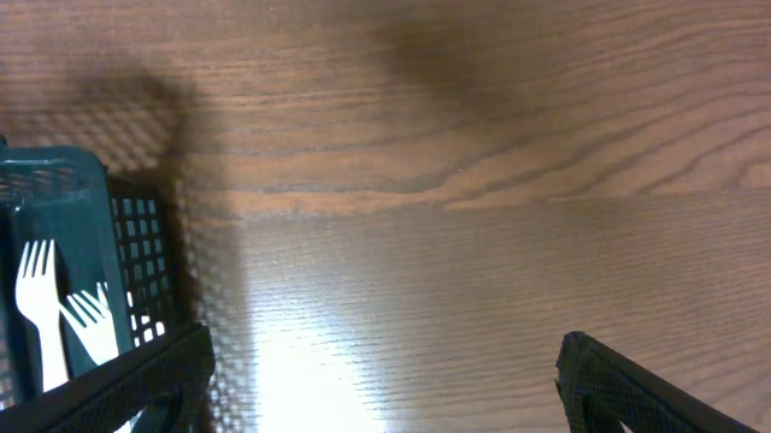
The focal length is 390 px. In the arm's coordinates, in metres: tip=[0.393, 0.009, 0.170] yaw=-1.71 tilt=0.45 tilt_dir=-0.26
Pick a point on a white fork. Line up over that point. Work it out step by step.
White fork: pixel (36, 294)
Going straight down, the gripper lands at: (367, 268)
Error right in the picture ≈ -0.216 m
Error up in the picture ≈ -0.016 m
Picture right, in the arm's axes = (cos(yaw), sin(yaw)) = (cos(-1.71), sin(-1.71)) = (-0.139, -0.990)
Picture up, in the arm's axes = (-sin(yaw), cos(yaw)) = (0.990, -0.139)
Move = error right × picture right + error up × picture up = -0.216 × (-0.139, -0.990) + (-0.016) × (0.990, -0.139) = (0.014, 0.216) m
Target = tip + move = (0.393, 0.009) + (0.014, 0.216) = (0.407, 0.225) m
Distance to move = √(0.014² + 0.216²) = 0.216 m
Lined up to begin with (within 0.02 m)? 0.216 ≥ 0.02, so no
